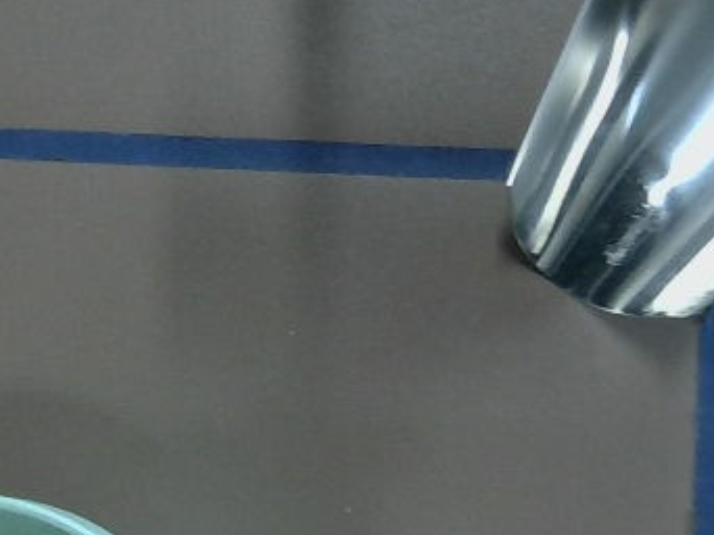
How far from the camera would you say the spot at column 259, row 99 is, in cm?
31.4
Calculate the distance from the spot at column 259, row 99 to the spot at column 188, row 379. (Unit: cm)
9.2
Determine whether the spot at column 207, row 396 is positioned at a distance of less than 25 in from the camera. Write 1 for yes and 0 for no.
1
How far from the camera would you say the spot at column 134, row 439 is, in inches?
12.1
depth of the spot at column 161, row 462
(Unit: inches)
12.1
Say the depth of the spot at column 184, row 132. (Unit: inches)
12.4
